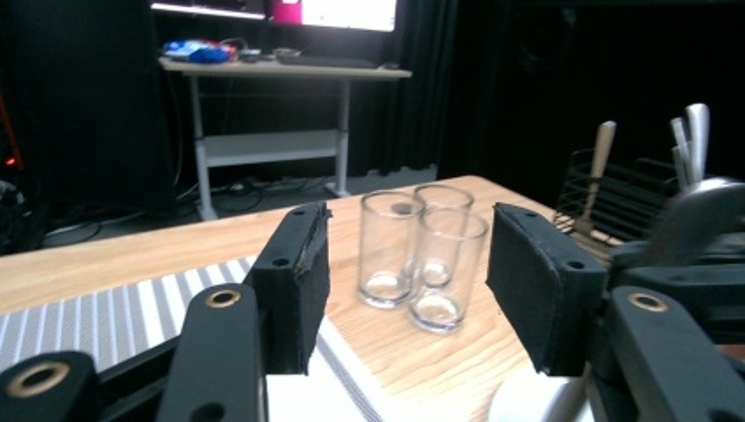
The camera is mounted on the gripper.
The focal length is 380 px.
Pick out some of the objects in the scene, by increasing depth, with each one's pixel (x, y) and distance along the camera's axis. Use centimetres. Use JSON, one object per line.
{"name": "clear drinking glass", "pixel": [450, 241], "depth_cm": 32.3}
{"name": "striped placemat", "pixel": [115, 326], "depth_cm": 34.3}
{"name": "clear drinking glass", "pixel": [389, 218], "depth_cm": 35.0}
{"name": "utensil with wooden handle", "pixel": [605, 136], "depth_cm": 39.0}
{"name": "blue plastic package", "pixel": [194, 51], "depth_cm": 125.1}
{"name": "black keyboard", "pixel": [308, 60], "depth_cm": 160.3}
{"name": "white desk", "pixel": [236, 150], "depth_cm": 185.9}

